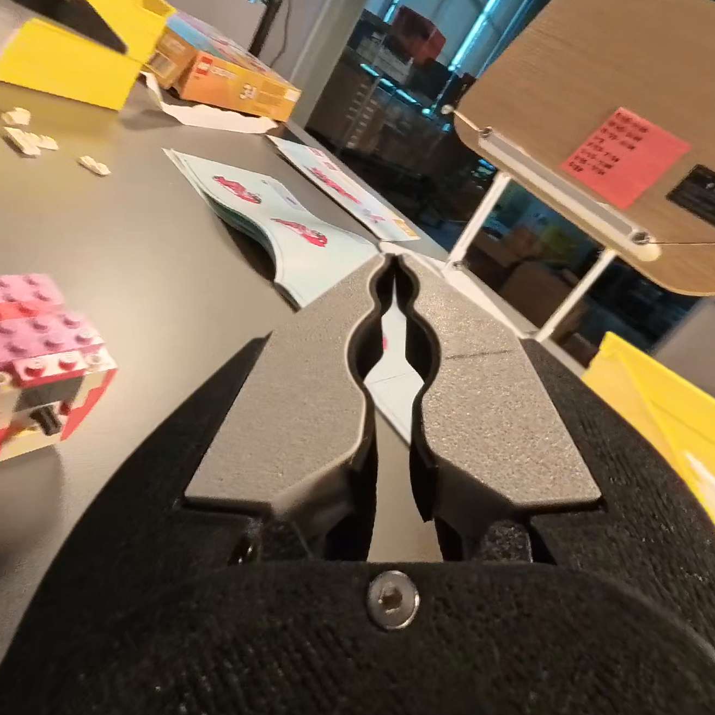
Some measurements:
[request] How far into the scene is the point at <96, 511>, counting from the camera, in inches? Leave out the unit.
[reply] 2.8
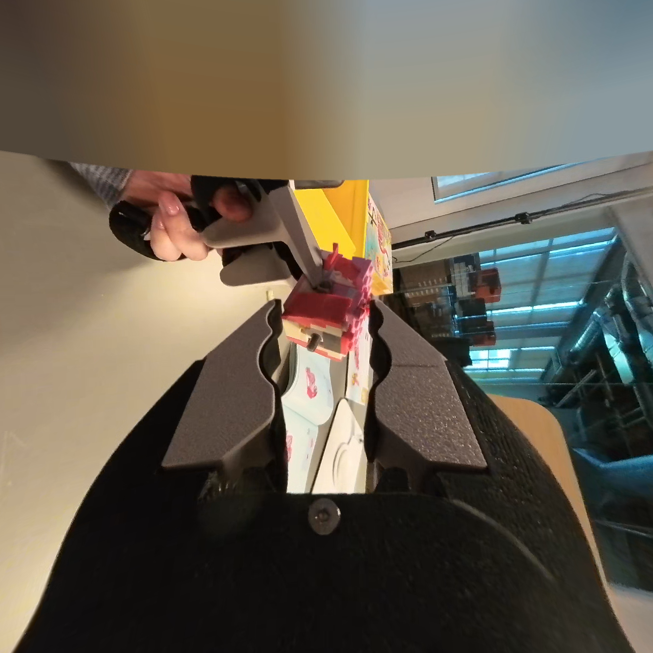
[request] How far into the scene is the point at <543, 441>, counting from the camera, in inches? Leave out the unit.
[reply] 18.3
